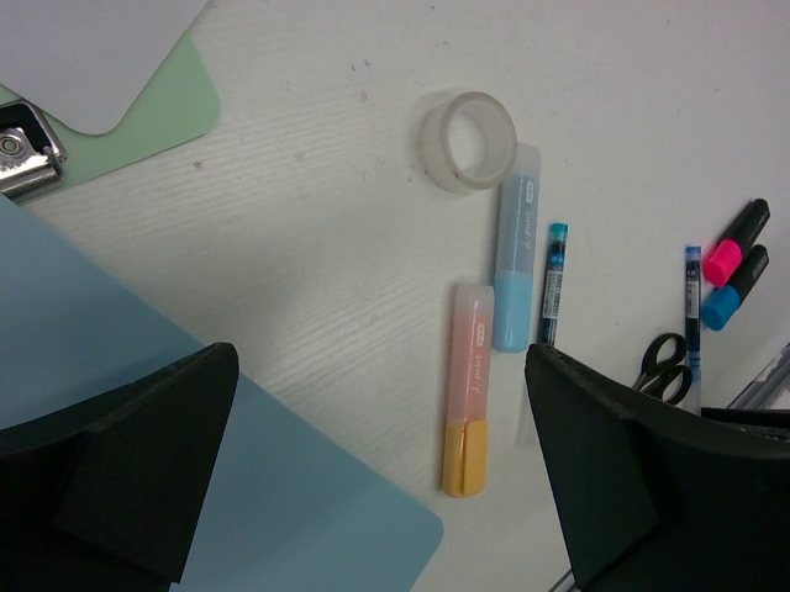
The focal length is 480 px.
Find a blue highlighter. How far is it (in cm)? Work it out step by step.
Pixel: (520, 190)
Edge pixels: (509, 352), (521, 144)
Size in pixels = √((521 - 509)² + (352 - 144)²) = 208 px
Real size ≈ 11.8 cm
Distance = focal length × real size / size in pixels = 480 × 11.8 / 208 = 27.2 cm
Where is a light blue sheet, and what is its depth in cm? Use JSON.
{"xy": [298, 518], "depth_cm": 21.7}
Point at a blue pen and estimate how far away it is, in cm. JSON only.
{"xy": [693, 252], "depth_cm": 38.8}
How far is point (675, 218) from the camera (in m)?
0.374
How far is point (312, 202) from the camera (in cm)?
22.0
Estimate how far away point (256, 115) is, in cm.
20.4
